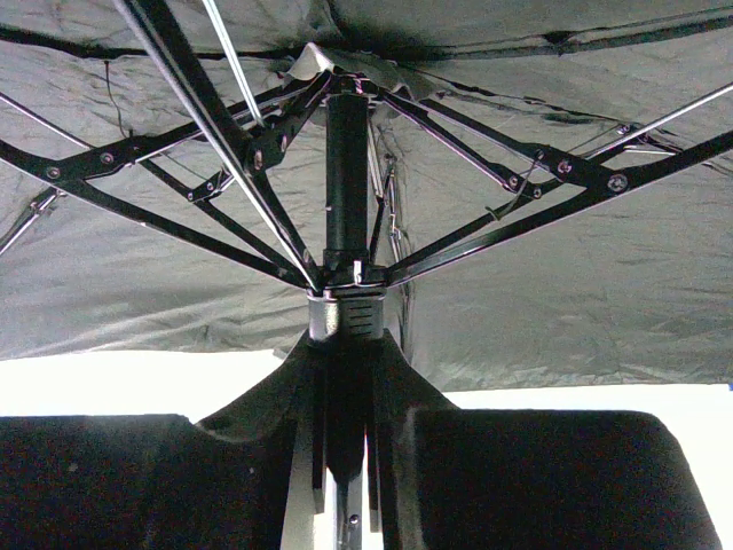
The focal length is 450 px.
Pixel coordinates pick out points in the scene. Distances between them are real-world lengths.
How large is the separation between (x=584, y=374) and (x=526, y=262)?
0.154 m

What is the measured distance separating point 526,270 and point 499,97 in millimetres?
177

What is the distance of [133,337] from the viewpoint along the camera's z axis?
1.565ft

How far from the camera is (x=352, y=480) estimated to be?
121mm

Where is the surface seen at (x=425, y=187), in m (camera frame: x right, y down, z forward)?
(0.056, -0.089, 0.447)

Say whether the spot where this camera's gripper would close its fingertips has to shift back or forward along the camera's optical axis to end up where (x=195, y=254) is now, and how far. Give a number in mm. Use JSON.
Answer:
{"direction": "forward", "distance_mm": 308}

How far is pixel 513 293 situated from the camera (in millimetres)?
482

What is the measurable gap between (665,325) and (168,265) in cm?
54.4

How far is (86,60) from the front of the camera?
39.8 centimetres

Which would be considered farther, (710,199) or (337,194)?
(710,199)

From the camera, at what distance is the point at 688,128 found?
1.366ft

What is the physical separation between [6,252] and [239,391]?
0.901 feet

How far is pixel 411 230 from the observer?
0.460 meters

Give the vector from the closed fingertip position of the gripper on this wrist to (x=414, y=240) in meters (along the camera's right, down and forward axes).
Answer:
(0.051, -0.058, 0.312)

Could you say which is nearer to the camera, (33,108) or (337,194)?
(337,194)

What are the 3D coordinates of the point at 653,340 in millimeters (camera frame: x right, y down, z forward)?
(321, 72, 504)

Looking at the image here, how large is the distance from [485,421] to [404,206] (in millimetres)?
428

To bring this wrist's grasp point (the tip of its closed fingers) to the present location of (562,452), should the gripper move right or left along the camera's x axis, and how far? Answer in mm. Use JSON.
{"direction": "right", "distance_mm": 20}

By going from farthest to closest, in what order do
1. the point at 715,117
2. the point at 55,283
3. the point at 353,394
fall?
the point at 55,283
the point at 715,117
the point at 353,394

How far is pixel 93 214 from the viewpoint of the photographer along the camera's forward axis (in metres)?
0.444

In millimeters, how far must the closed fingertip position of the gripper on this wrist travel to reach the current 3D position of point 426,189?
324

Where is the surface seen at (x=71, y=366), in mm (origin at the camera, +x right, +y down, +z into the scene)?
(-323, 96, 482)

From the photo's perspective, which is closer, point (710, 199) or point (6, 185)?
point (6, 185)

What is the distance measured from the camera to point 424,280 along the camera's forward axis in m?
0.473

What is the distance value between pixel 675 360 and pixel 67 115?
0.688 meters

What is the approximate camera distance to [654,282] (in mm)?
485

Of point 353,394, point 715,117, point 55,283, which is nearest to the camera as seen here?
point 353,394
